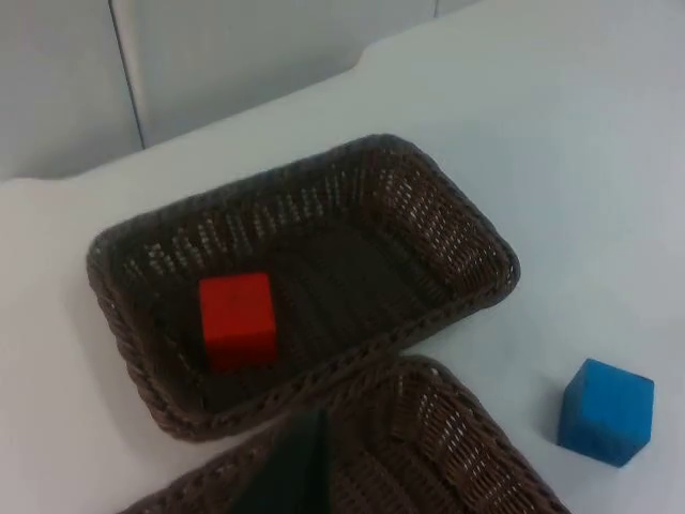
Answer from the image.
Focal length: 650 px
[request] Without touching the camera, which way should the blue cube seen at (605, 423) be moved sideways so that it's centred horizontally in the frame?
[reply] Left.
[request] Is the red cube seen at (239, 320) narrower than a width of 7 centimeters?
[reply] Yep.
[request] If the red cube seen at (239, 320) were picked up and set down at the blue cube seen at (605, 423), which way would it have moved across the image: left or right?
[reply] Right.
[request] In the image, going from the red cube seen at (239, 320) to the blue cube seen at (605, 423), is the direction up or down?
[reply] Down.
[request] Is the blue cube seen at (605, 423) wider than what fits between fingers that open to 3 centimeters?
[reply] Yep.
